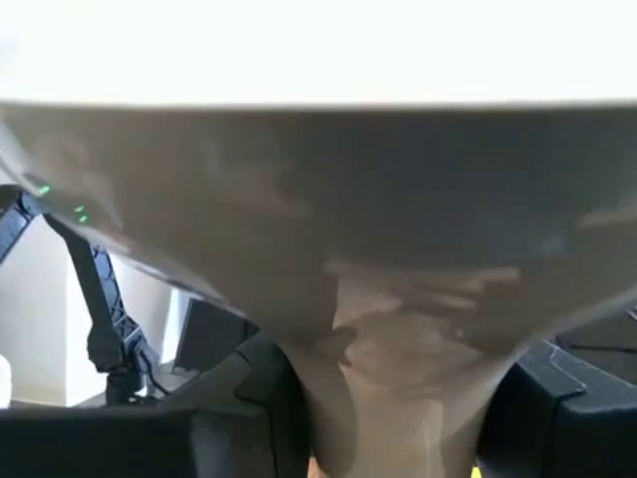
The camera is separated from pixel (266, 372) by 6.8 centimeters.
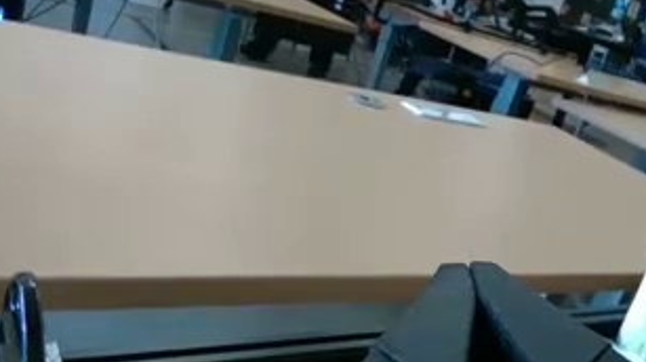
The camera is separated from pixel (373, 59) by 364.9 centimeters.
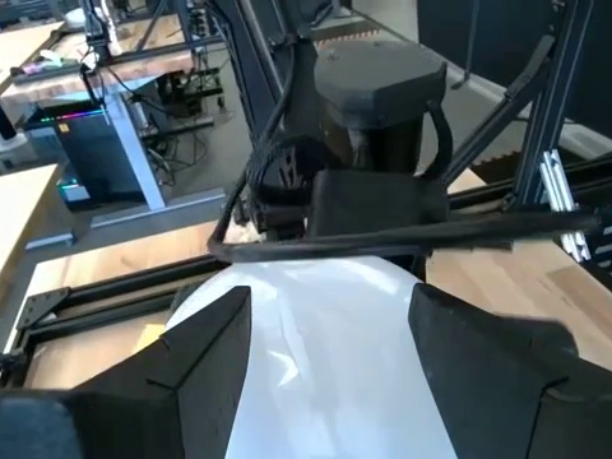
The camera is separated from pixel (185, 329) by 7.6 centimeters.
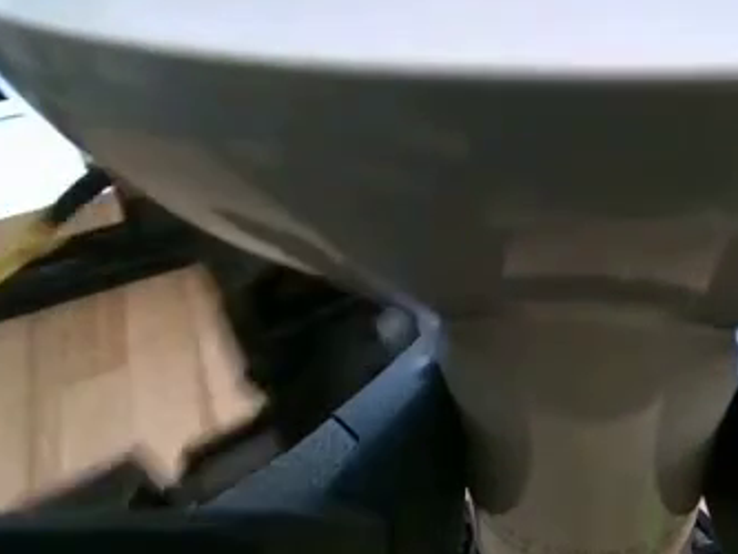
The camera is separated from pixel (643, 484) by 7.6 centimeters.
